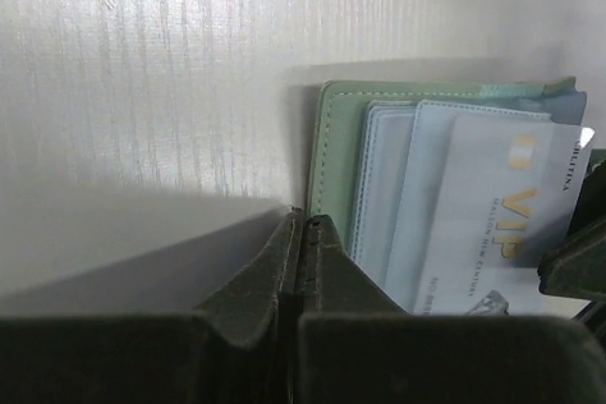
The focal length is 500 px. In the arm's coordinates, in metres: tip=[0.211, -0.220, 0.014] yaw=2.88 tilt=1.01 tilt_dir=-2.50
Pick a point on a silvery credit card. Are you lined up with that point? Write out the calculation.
Silvery credit card: pixel (513, 173)
Where the gripper would land if lowered straight down: (299, 222)
Error right in the image ~ 0.058 m
Error up in the image ~ 0.013 m
Image right, in the arm's axes = (cos(yaw), sin(yaw)) = (cos(2.88), sin(2.88)) = (-0.966, 0.259)
Image up, in the arm's axes = (-sin(yaw), cos(yaw)) = (-0.259, -0.966)
Move = error right * image right + error up * image up = 0.058 * (-0.966, 0.259) + 0.013 * (-0.259, -0.966) = (-0.059, 0.002) m
New position = tip + move = (0.211, -0.220) + (-0.059, 0.002) = (0.152, -0.218) m
Length of the move = sqrt((-0.059)**2 + 0.002**2) = 0.059 m
Lined up (within 0.02 m)? 0.059 >= 0.02, so no
